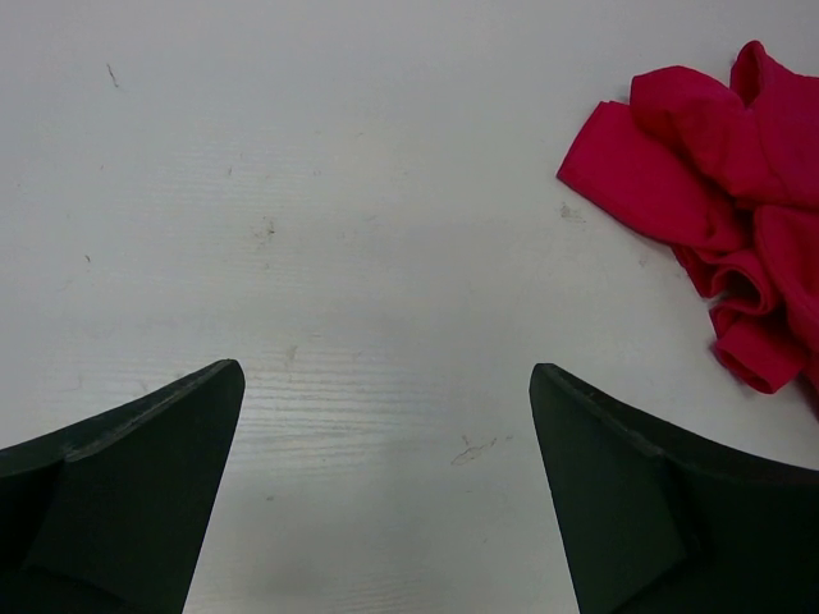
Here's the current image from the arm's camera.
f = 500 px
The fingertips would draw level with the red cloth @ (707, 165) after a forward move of 20.4 cm.
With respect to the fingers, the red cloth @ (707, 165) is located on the right.
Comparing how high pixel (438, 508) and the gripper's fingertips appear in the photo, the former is lower.
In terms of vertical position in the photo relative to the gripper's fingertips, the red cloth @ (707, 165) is further up.
